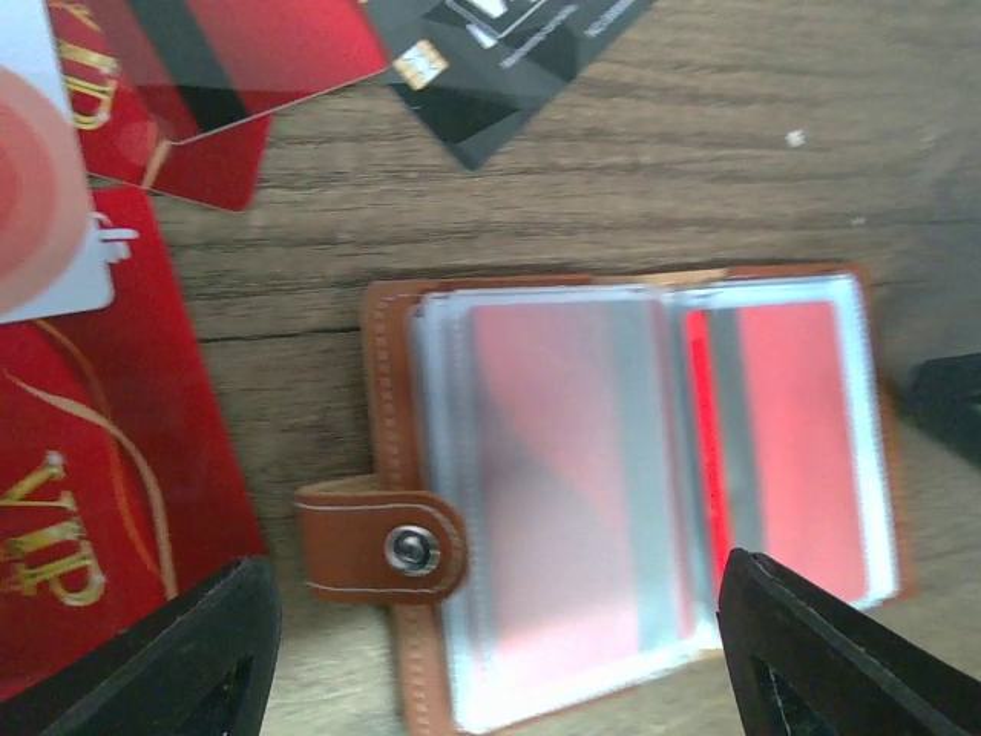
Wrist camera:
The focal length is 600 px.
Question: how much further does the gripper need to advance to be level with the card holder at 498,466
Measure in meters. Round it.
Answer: roughly 0.04 m

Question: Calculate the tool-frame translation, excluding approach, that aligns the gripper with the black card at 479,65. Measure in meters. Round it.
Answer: left: 0.01 m / up: 0.08 m

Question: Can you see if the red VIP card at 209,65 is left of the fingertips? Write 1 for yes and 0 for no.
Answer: 1

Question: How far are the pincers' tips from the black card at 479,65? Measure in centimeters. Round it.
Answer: roughly 12 cm

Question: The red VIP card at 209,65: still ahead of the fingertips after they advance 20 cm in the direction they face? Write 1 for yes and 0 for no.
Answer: 0

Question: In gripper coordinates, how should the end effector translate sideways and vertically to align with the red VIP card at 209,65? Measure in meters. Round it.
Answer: left: 0.06 m / up: 0.08 m

